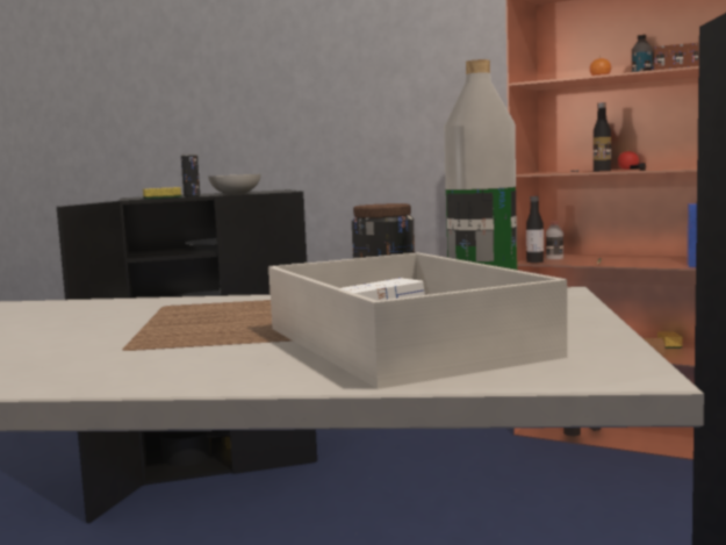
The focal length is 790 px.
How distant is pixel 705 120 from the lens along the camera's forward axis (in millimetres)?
1088

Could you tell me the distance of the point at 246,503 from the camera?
7.791 feet

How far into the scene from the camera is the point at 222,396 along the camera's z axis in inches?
26.65

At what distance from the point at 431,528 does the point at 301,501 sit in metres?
0.426

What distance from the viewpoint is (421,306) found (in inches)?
27.06

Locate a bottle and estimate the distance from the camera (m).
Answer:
(481, 174), 0.960 m

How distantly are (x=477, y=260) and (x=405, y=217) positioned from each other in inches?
5.83

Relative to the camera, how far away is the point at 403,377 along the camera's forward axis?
688mm

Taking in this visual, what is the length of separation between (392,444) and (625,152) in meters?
1.310

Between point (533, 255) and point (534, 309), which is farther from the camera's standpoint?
point (533, 255)

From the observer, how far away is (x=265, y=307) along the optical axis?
110.1cm

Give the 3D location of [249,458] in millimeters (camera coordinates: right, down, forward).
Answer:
(-374, 611, 2612)

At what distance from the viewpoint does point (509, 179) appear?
0.973 m

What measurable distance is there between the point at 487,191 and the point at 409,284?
0.184m

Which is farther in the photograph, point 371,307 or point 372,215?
point 372,215

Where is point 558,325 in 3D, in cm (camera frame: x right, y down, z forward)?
(18.4, 5.0, 74.9)

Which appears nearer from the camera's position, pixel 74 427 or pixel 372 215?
pixel 74 427

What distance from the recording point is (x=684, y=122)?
272.0 cm
